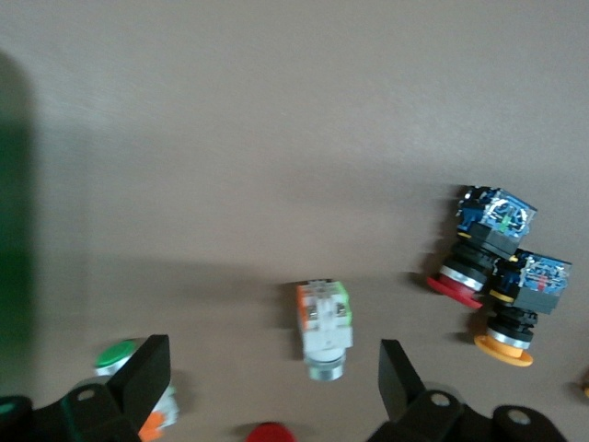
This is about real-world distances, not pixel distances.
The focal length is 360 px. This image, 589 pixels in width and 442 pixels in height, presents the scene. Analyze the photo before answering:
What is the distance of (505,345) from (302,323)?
0.151 m

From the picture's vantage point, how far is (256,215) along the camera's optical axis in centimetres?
23.8

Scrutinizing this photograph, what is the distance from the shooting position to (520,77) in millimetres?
237

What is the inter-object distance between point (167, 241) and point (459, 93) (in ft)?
0.712

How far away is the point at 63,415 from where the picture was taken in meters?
0.097

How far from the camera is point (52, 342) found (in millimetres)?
241

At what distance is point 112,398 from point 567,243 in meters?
0.309

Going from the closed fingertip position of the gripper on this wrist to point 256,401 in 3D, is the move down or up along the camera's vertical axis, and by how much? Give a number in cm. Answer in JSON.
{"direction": "down", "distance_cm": 7.2}

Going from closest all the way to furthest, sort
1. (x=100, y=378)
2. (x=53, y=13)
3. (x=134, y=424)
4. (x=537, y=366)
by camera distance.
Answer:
(x=134, y=424)
(x=53, y=13)
(x=100, y=378)
(x=537, y=366)

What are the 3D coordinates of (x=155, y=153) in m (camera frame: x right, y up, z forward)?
(-0.088, 0.045, 0.222)

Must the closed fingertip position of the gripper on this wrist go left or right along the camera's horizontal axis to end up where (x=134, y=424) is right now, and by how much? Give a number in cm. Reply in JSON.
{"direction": "left", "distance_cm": 4.4}

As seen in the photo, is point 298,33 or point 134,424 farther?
point 298,33

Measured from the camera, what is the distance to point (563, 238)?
0.267 meters

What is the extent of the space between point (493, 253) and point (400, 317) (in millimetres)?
79

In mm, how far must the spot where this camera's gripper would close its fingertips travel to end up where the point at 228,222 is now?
103

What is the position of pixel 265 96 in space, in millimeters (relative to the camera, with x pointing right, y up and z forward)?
(-20, 80, 222)

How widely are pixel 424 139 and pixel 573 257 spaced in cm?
15.5

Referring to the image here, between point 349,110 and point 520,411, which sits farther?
point 349,110

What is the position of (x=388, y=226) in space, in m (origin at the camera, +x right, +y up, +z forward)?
(0.064, -0.001, 0.250)

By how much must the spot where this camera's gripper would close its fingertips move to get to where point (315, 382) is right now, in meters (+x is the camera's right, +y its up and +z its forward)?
(0.024, -0.058, 0.108)

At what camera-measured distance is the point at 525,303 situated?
24.5 cm

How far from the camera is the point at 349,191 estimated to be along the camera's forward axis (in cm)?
24.1

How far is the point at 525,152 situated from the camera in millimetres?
248

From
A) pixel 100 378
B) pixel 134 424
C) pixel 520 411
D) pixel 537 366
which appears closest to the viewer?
pixel 520 411

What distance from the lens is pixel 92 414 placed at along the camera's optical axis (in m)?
0.094

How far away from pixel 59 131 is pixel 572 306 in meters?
0.388
